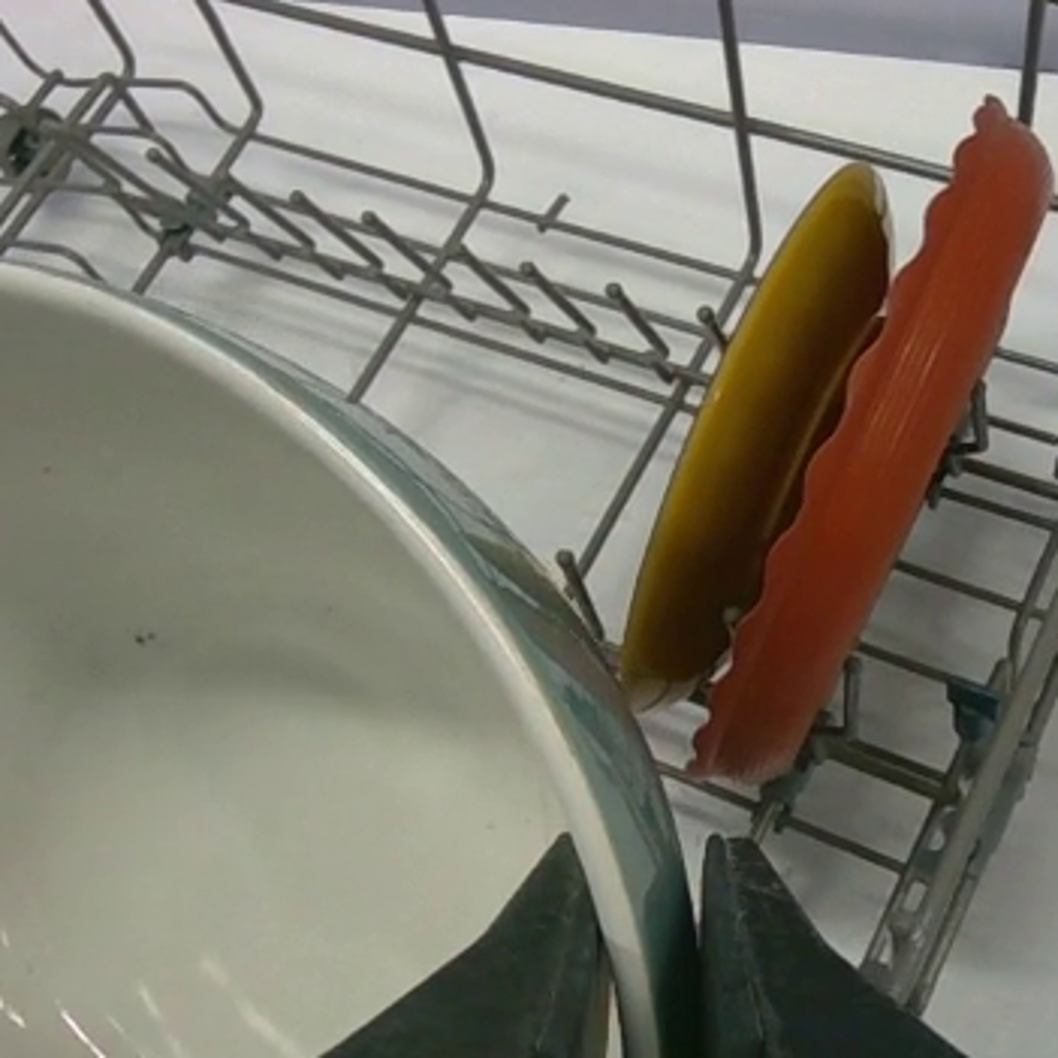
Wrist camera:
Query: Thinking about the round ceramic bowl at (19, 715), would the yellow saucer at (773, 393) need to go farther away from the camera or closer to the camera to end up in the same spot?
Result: closer
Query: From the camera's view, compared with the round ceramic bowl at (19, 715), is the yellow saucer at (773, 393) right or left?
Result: right
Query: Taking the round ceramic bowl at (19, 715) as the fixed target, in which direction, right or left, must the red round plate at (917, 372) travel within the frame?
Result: left
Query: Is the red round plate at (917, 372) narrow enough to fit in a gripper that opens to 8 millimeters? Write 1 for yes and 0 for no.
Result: 0
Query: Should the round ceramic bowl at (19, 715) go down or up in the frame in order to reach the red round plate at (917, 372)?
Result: up
